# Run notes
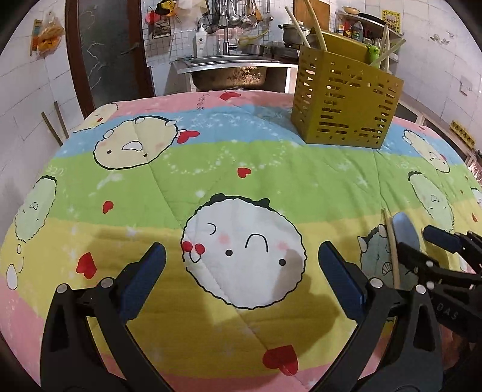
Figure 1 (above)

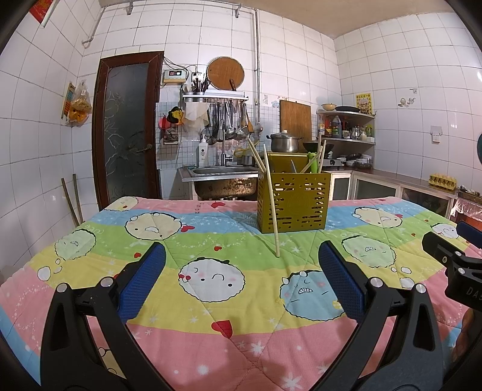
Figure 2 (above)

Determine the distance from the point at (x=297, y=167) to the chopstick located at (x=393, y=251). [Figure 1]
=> Looks like 134 mm.
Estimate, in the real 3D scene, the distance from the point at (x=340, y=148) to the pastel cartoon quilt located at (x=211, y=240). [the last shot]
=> About 2359 mm.
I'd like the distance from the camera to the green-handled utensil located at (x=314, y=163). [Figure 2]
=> It's roughly 423 mm from the lens.
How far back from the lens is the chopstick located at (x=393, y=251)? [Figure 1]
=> The depth is 120 mm.
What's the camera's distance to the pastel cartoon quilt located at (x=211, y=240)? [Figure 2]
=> 343 mm or so.
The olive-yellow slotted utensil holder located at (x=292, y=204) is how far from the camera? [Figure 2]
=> Roughly 378 mm from the viewpoint.
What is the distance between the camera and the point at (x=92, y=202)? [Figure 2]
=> I'd say 1335 mm.
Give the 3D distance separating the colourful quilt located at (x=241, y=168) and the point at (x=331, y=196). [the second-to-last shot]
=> About 97 mm, straight-line.
